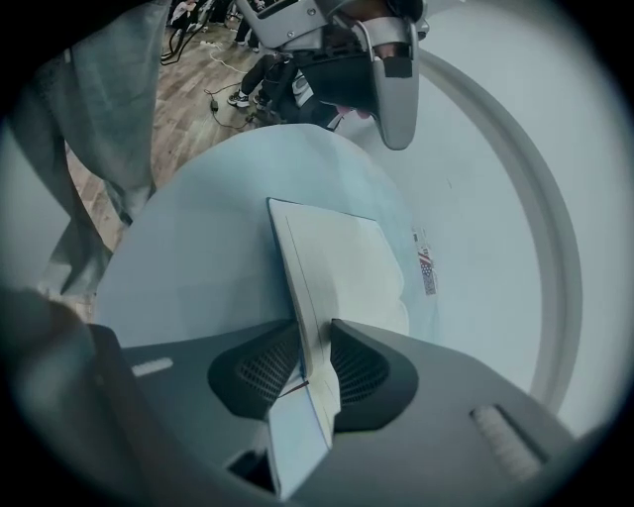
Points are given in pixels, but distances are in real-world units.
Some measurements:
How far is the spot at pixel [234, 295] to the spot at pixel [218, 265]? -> roughly 2.2 cm
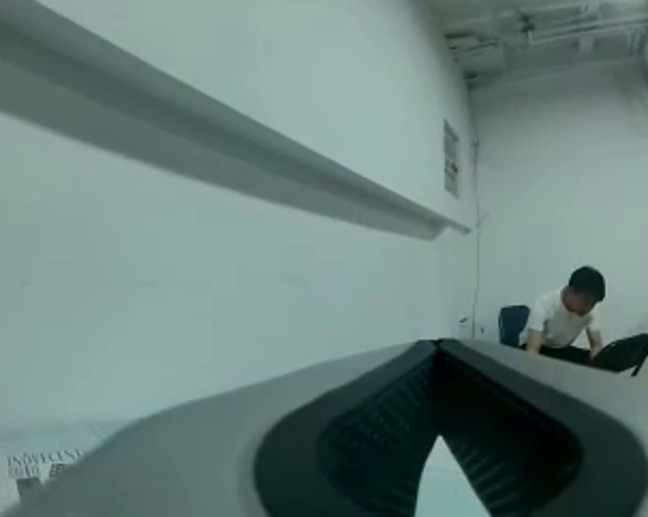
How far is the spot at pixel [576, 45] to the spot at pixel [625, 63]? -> roughly 49.7 cm
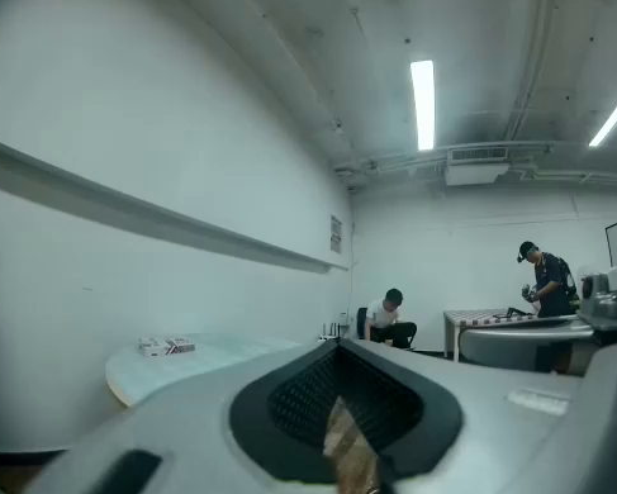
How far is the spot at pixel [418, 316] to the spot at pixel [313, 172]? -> roughly 260.9 cm
